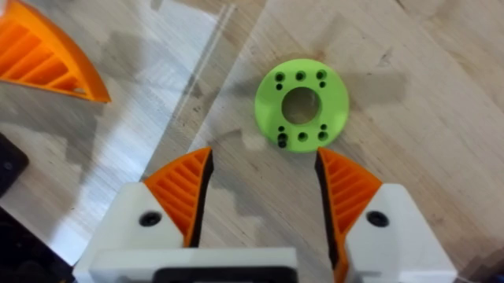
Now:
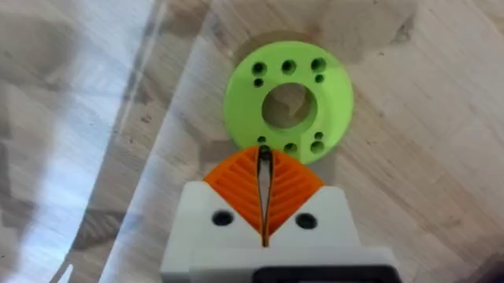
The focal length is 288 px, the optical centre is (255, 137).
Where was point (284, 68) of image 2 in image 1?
moved
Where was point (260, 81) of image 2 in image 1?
moved
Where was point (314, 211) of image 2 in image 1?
on the gripper
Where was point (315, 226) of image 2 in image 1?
on the gripper
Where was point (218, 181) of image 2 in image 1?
on the gripper
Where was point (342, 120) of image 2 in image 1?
moved
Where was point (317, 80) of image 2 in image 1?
moved
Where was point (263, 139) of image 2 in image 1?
moved
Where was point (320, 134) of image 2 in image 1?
moved
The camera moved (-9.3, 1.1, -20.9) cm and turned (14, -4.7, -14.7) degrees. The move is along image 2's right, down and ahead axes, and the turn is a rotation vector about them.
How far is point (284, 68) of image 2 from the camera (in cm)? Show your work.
In image 1: it moved, so can't triangulate
Depth by eye ≈ 18.2 cm
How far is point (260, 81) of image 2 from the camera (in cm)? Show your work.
In image 1: it moved, so can't triangulate
Depth by eye ≈ 18.2 cm
